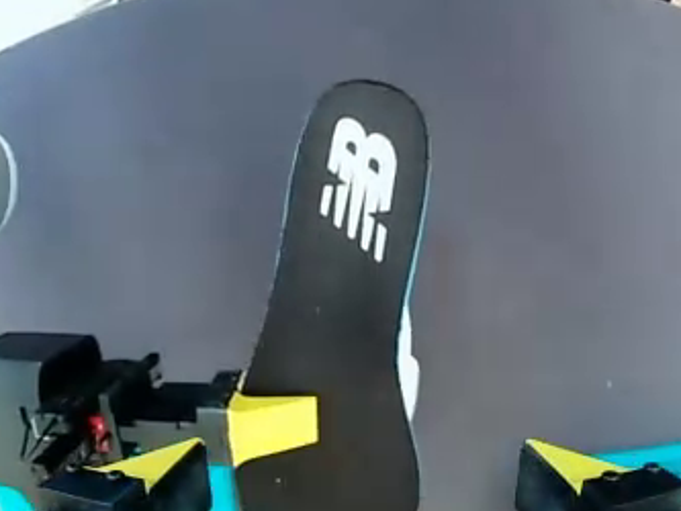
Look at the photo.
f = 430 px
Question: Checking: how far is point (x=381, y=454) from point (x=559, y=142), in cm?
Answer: Just about 42.7 centimetres.

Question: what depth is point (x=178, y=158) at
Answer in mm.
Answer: It's roughly 510 millimetres from the lens.

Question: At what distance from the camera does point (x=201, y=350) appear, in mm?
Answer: Close to 510 millimetres.

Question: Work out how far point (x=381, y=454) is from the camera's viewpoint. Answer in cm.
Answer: The depth is 17.7 centimetres.

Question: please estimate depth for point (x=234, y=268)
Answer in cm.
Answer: 50.3 centimetres.

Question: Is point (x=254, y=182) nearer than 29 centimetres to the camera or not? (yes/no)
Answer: No

